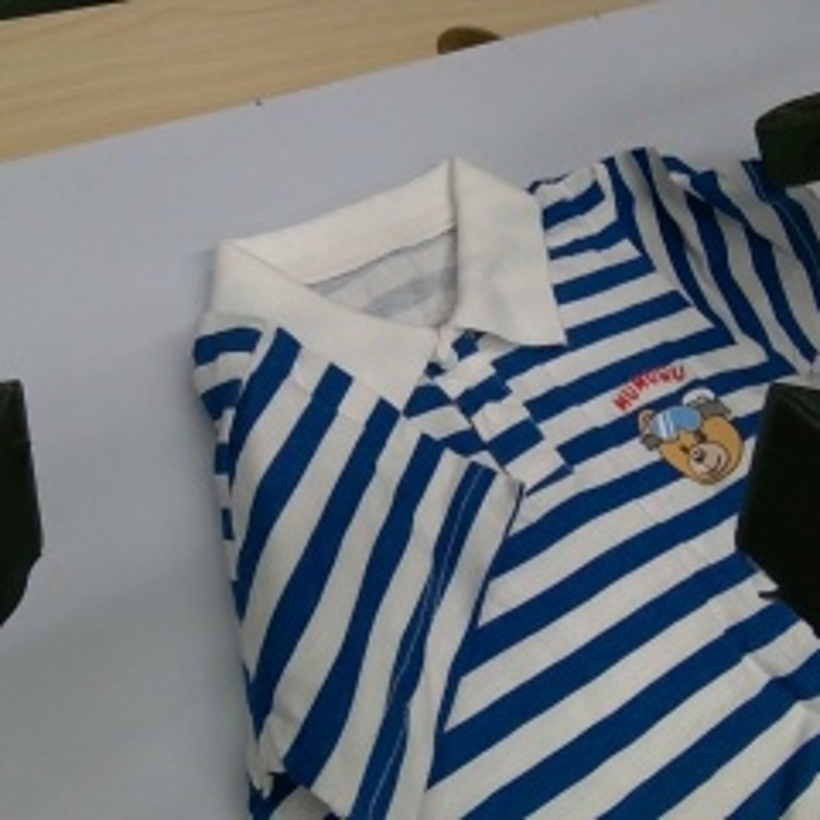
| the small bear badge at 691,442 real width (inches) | 1.2 |
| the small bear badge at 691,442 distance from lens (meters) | 0.266 |
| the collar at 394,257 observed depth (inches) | 10.7 |
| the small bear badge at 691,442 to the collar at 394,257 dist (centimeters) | 12.6 |
